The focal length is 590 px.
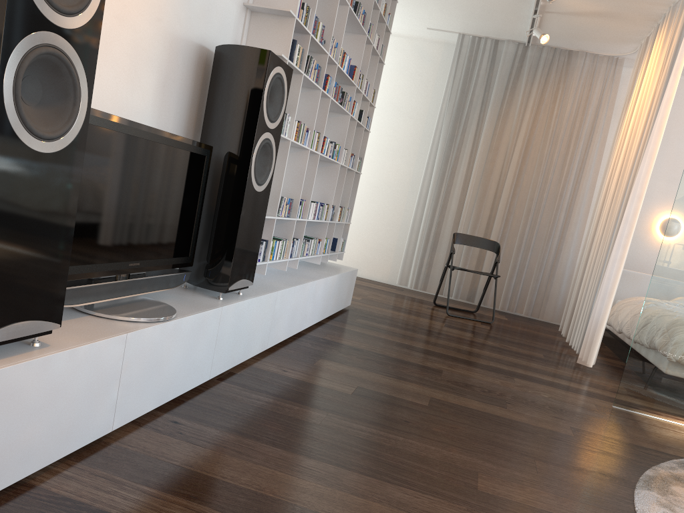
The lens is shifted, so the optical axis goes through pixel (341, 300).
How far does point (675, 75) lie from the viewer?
392 centimetres

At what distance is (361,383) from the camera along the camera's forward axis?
2.84m

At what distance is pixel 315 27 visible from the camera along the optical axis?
2976 millimetres

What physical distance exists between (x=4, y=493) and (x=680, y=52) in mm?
4472

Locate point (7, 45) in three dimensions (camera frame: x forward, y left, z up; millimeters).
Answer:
(1123, 636, 485)

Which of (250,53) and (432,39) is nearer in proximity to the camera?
(250,53)

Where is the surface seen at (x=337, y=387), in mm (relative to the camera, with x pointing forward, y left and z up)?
(2711, 20, -395)

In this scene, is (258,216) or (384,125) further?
(384,125)

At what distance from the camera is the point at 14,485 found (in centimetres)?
142

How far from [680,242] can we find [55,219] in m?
3.16

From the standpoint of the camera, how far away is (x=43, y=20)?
1.19 metres

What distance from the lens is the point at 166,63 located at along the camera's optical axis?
2.19 m

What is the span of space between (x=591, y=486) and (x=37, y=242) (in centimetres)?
199

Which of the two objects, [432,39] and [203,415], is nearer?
[203,415]

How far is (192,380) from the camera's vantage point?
2225 mm

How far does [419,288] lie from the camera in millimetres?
6568

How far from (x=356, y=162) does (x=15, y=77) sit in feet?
11.2

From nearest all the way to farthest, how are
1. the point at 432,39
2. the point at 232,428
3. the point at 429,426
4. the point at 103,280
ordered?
the point at 103,280 < the point at 232,428 < the point at 429,426 < the point at 432,39

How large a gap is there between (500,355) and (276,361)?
1.98 metres

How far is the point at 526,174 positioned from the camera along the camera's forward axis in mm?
6217

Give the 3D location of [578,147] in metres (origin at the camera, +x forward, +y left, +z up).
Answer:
(6.04, -2.42, 1.57)

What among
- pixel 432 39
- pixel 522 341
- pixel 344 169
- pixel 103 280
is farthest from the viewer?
pixel 432 39

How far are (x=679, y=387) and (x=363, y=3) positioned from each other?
305 cm
